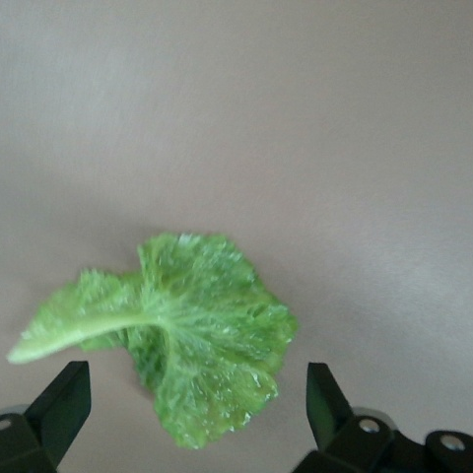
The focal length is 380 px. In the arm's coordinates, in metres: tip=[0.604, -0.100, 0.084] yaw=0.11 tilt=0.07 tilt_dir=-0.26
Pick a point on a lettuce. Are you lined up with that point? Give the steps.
Lettuce: at (190, 330)
Where the gripper would land: (198, 325)
Offset right in the picture ≈ -0.005 m
Offset up in the picture ≈ -0.002 m
Picture right, in the arm's axes = (cos(yaw), sin(yaw)) = (cos(0.11), sin(0.11)) = (0.994, 0.110)
Picture up, in the arm's axes = (-sin(yaw), cos(yaw)) = (-0.110, 0.994)
Move = offset right · picture right + offset up · picture up = -0.005 · (0.994, 0.110) + (-0.002) · (-0.110, 0.994) = (-0.005, -0.003) m
Target = tip + move = (0.604, -0.100) + (-0.005, -0.003) = (0.599, -0.103) m
Length of the move = √((-0.005)² + (-0.003)²) = 0.006 m
Lined up (within 0.02 m)? 0.006 < 0.02, so yes
